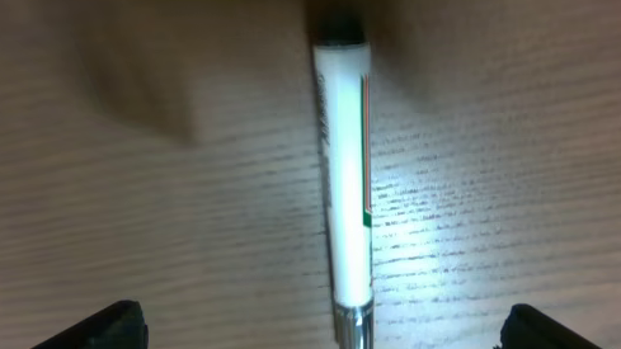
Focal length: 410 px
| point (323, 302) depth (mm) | 168 |
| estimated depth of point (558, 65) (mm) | 128 |
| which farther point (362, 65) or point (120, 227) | point (120, 227) |
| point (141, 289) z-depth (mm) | 164 |
